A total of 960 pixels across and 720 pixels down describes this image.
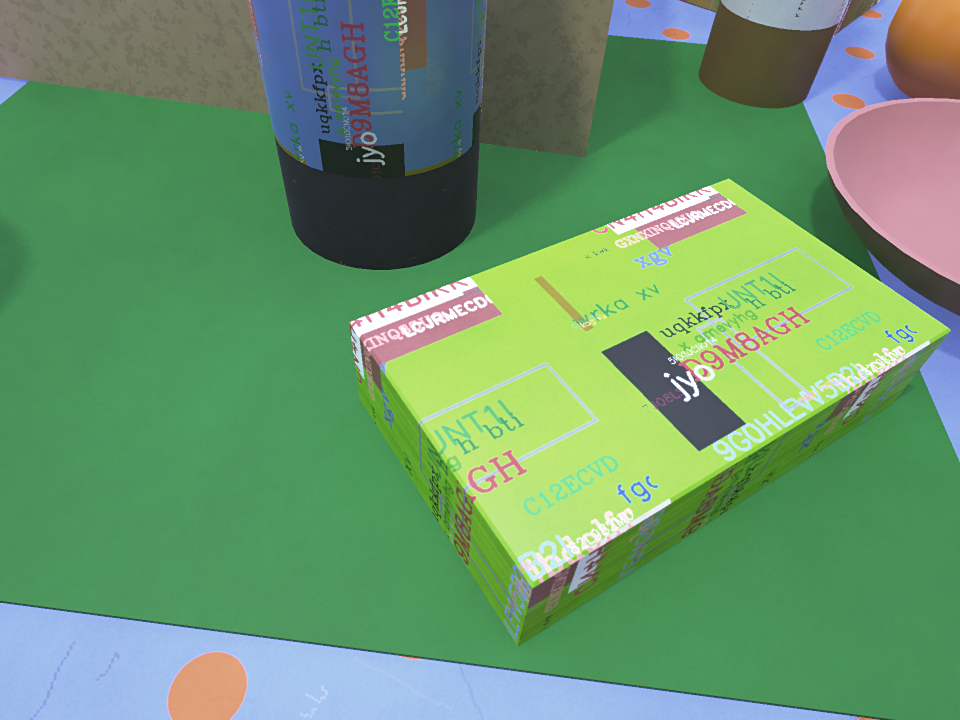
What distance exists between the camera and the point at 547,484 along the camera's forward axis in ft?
0.50

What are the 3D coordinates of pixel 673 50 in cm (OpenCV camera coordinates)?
(11.4, -18.3, 39.7)

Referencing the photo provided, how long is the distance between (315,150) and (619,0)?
32.2 cm

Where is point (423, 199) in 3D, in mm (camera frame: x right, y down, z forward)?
(-20, -56, 236)

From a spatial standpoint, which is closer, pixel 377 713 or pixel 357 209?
pixel 377 713

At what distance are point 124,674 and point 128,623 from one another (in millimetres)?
12

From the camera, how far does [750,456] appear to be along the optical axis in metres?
0.16

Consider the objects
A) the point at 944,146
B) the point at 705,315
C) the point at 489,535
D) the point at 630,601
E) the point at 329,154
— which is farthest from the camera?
the point at 944,146

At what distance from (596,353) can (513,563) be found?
64 millimetres

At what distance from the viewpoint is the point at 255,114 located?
1.068 feet

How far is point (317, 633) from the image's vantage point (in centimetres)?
16.3

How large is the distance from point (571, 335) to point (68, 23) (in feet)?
0.95

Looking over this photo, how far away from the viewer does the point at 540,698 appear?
0.16 metres

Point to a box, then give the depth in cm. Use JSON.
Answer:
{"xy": [628, 389], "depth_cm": 17.3}

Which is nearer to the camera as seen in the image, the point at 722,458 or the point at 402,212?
the point at 722,458

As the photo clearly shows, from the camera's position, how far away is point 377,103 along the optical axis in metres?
0.20

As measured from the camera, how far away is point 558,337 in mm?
184

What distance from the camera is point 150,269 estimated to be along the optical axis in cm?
24.8
